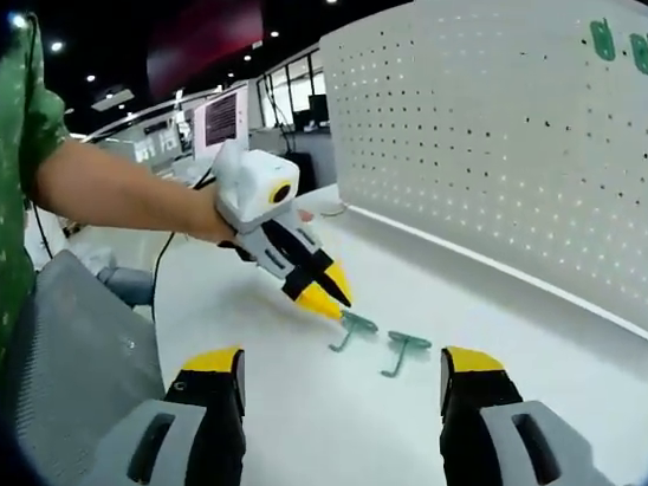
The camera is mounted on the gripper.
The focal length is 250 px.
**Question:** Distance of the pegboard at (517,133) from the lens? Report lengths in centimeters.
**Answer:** 19.5

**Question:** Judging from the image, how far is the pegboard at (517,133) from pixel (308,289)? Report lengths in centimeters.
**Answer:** 28.7

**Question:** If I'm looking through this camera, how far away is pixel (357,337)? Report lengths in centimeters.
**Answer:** 24.6

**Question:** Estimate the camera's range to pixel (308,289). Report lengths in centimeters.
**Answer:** 24.1

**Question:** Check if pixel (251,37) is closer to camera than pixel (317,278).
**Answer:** no

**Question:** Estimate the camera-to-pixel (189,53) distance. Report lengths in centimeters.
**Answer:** 51.3

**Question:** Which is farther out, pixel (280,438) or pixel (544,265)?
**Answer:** pixel (544,265)

